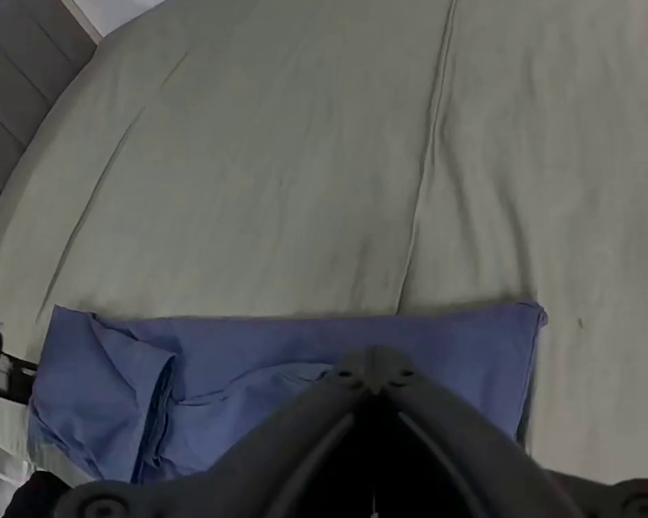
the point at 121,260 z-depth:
42.2 cm
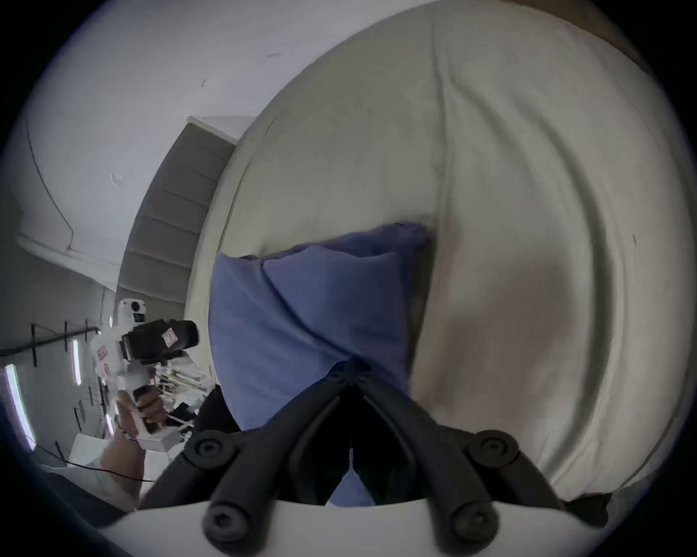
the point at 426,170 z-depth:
12.0 cm
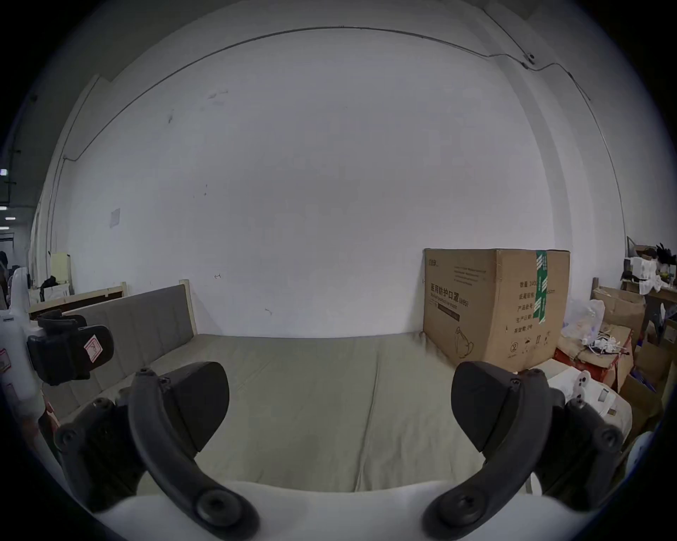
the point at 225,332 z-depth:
114.1 cm
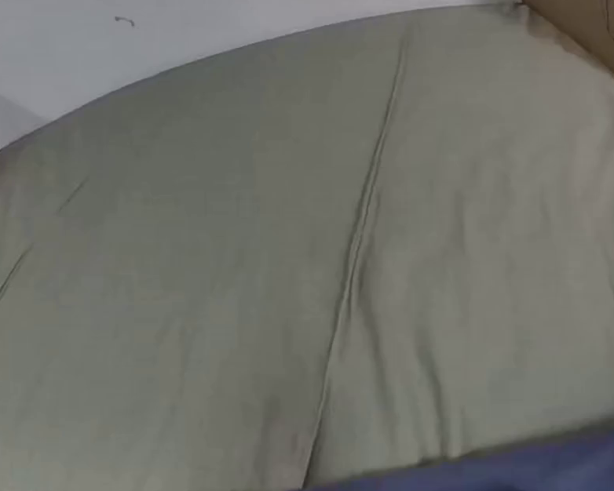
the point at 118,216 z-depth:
55.4 cm
